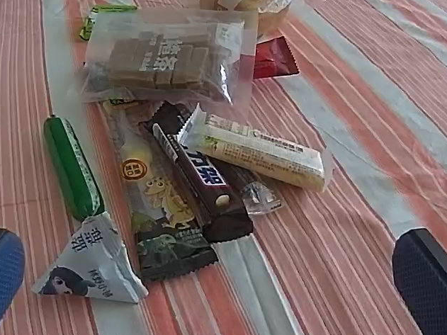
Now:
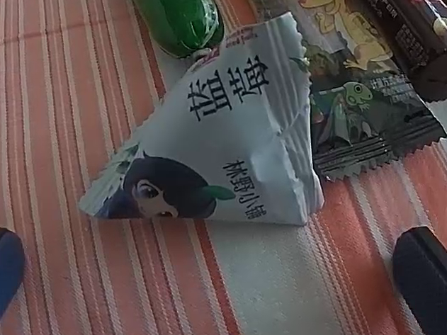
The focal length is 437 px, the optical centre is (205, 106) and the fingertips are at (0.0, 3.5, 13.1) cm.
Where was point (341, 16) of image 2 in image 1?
[166, 198]
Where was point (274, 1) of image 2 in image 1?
[132, 191]
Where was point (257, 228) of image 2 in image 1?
[113, 302]
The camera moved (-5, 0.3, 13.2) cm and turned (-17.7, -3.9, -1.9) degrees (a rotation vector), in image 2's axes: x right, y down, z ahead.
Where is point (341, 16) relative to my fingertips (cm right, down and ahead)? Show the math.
Same point in image 1: (166, 198)
Lens distortion: small
Without the rotation = (166, 198) rotated by (17.7, 3.9, 1.9) degrees = (196, 61)
Shift in x = 196 − 341 = -145 px
Pixels from centre = 196 − 205 = -9 px
Depth = (focal length × move right − pixels from centre × move ahead) ÷ shift = (437 × (-5) − (-9) × 13.2) ÷ (-145) = (-2185 − (-118.8)) ÷ (-145) = -2066.2 ÷ (-145) = 14.2 cm
Right of the camera ≈ 4.6 cm
Down from the camera ≈ -3.1 cm
From the fingertips = (right, down, depth) − fingertips = (4.6, -3.1, 14.2) − (0.0, 3.5, 13.1) = (4.6, -6.6, 1.1) cm
Between the fingers? no
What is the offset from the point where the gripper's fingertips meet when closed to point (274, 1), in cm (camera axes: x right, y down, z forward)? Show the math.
Same point in image 1: (132, 191)
Lens distortion: small
Without the rotation = (132, 191) rotated by (17.7, 3.9, 1.9) degrees = (163, 53)
Shift in x = 163 − 274 = -111 px
Pixels from centre = 163 − 205 = -42 px
Depth = (focal length × move right − pixels from centre × move ahead) ÷ shift = (437 × (-5) − (-42) × 13.2) ÷ (-111) = (-2185 − (-554.4)) ÷ (-111) = -1630.6 ÷ (-111) = 14.7 cm
Right of the camera = (x − centre x) × depth ÷ focal length = (274 − 205) × 14.7 ÷ 437 = 2.3 cm
Down from the camera = (y − centre y) × depth ÷ focal length = (1 − 106) × 14.7 ÷ 437 = -3.5 cm
From the fingertips = (right, down, depth) − fingertips = (2.3, -3.5, 14.7) − (0.0, 3.5, 13.1) = (2.3, -7.0, 1.6) cm
Between the fingers? no
